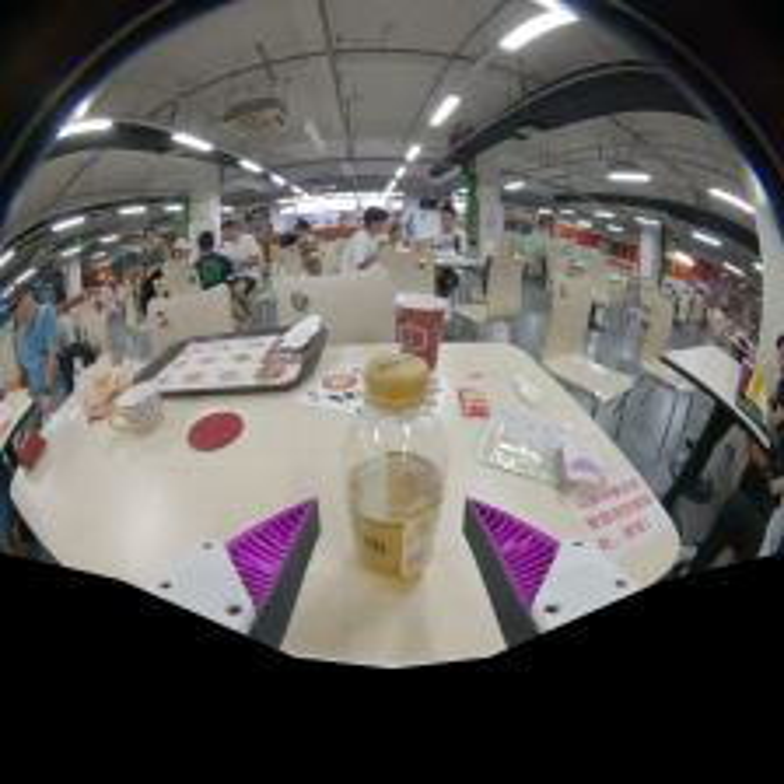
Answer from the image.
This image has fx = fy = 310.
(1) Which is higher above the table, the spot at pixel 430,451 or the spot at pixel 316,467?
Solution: spot at pixel 430,451
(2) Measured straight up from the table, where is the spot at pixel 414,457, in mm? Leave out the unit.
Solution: 141
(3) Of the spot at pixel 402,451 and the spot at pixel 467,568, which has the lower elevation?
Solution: spot at pixel 467,568
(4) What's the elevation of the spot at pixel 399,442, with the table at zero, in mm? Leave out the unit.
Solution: 148
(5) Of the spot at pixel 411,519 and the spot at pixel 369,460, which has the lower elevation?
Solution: spot at pixel 411,519
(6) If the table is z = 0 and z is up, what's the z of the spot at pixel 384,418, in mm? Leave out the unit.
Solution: 157
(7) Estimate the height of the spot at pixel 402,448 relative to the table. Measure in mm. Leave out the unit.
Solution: 146
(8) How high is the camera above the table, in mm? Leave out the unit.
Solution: 241
